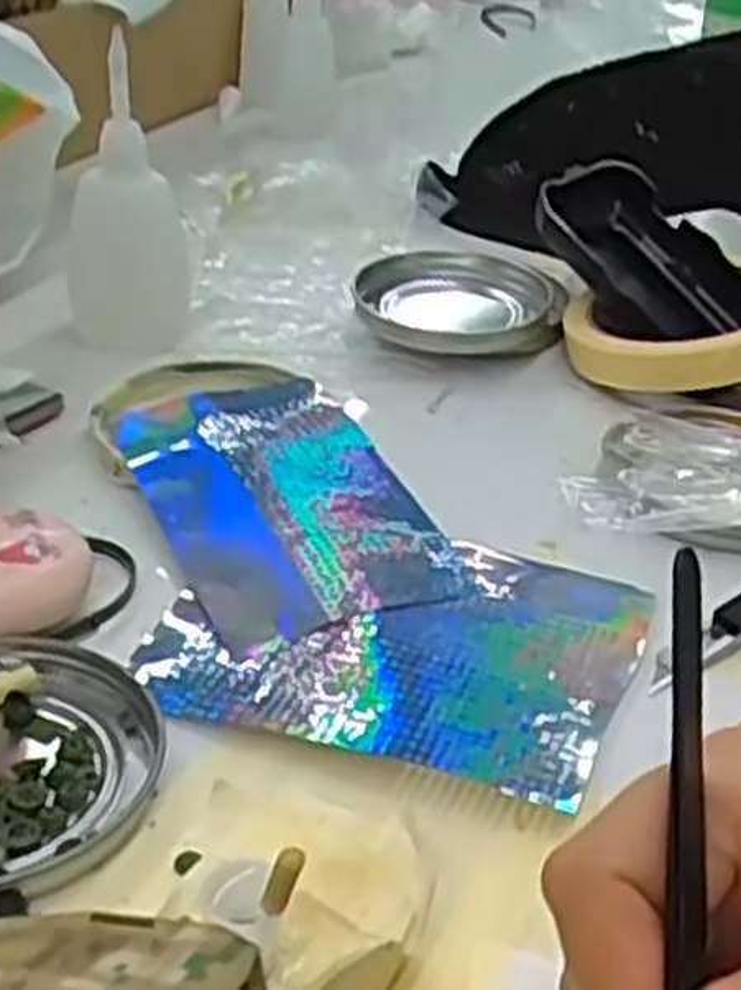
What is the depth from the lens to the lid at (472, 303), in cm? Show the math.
Edges: (350, 291), (567, 299)
Real size across the line of sight ≈ 8.8 cm
Size in pixels = sqrt((567 - 350)^2 + (299 - 291)^2) = 217 px
Focal length ≈ 1280 px
Depth = focal length * real size / size in pixels = 1280 * 8.8 / 217 = 51.9 cm
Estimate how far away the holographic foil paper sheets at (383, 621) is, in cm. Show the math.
Edges: (131, 476), (654, 606)
Real size across the line of sight ≈ 15.6 cm
Size in pixels = sqrt((654 - 131)^2 + (606 - 476)^2) = 539 px
Depth = focal length * real size / size in pixels = 1280 * 15.6 / 539 = 37.0 cm
